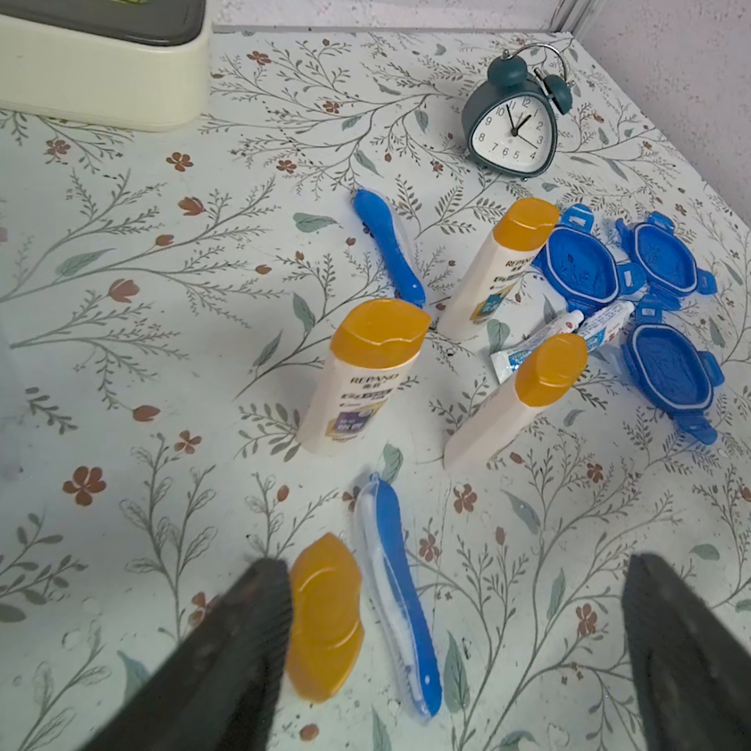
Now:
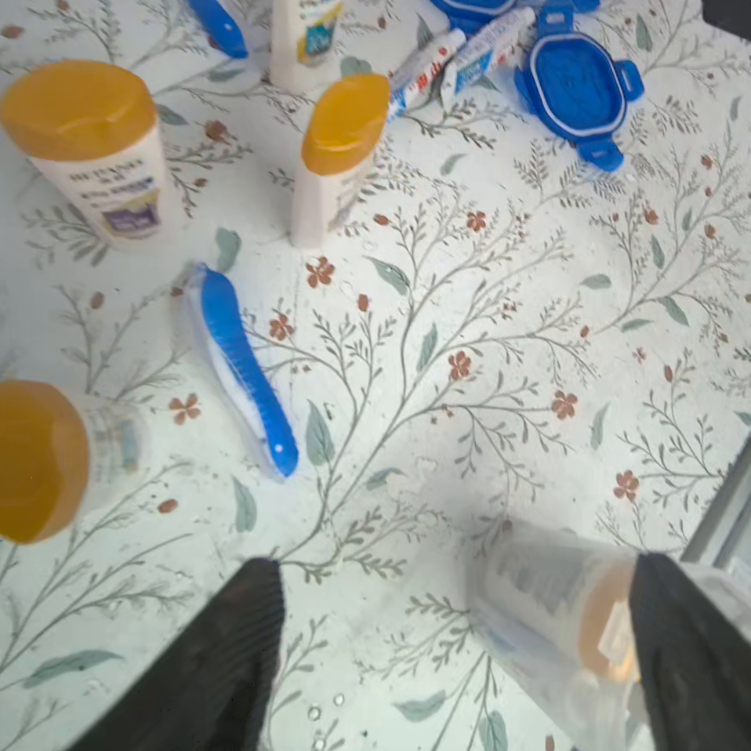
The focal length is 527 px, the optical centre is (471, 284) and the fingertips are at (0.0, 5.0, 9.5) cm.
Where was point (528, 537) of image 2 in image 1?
out of view
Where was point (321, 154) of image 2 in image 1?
[539, 388]
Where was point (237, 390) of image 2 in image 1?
[393, 606]
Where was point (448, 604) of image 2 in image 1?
out of view
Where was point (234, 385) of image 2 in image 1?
[390, 600]
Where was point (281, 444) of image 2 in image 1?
[429, 676]
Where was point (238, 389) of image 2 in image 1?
[394, 604]
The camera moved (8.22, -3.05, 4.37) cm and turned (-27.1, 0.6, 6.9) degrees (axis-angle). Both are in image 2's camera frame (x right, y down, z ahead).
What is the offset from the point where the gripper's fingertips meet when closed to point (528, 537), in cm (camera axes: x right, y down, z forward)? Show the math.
In image 1: out of view, so can't triangulate
Depth ≈ 27.6 cm
Right of the camera ≈ 3.0 cm
Down from the camera ≈ 12.5 cm
From the fingertips = (right, down, depth) - fingertips = (3.0, 12.5, 27.6) - (0.0, 5.0, 9.5) = (3.0, 7.5, 18.1) cm
Between the fingers? no
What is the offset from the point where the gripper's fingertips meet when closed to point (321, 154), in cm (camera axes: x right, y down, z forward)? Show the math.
In image 1: (539, 388)
Lens distortion: small
Corrected for the turn = (539, 388) rotated by (27.1, -0.6, -6.9) degrees = (532, 125)
Shift in x = 532 - 321 = 211 px
Pixels from centre = 532 - 471 = 61 px
Depth = (focal length × move right - pixels from centre × move ahead) / shift = (527 × 8.22 - 61 × 4.37) / 211 = (4331.94 - 266.57) / 211 = 4065.37 / 211 = 19.3 cm
Right of the camera ≈ -5.5 cm
Down from the camera ≈ -4.4 cm
From the fingertips = (right, down, depth) - fingertips = (-5.5, -4.4, 19.3) - (0.0, 5.0, 9.5) = (-5.5, -9.4, 9.8) cm
Between the fingers? no
